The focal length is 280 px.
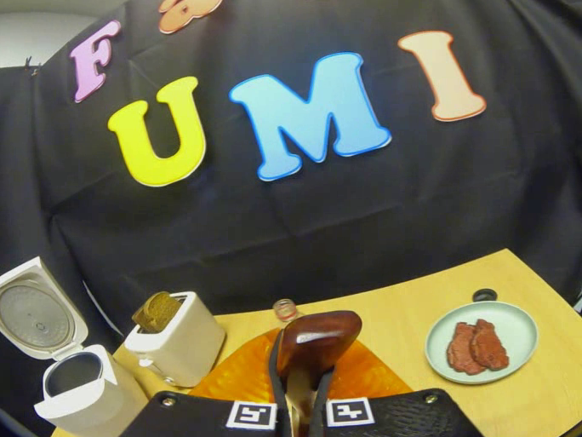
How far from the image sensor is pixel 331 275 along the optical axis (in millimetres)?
718

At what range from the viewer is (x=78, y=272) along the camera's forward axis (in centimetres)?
76.8

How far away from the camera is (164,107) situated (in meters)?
0.647

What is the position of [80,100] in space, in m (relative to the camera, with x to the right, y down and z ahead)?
(-0.731, -0.451, 0.641)

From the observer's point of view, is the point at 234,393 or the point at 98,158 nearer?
the point at 234,393

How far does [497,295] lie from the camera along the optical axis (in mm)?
424

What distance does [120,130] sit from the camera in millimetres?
668

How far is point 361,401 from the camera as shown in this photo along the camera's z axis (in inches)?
2.65

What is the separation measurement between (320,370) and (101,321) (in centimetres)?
110.3

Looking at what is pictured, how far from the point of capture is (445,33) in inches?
19.05

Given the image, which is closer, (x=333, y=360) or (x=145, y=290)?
(x=333, y=360)

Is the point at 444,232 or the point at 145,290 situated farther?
the point at 145,290

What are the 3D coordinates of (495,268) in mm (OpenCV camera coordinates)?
(479, 139, 502)

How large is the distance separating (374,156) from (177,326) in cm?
60.4

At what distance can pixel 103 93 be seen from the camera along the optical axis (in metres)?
0.644

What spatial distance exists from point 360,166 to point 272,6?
0.580 m

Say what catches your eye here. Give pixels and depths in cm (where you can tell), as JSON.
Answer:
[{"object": "wooden spoon", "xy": [317, 338], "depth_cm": 8.6}, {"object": "open cooker", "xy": [79, 393]}, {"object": "wooden table", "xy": [551, 402]}, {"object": "small bottle", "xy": [286, 310], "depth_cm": 35.3}]

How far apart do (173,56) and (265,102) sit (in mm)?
346
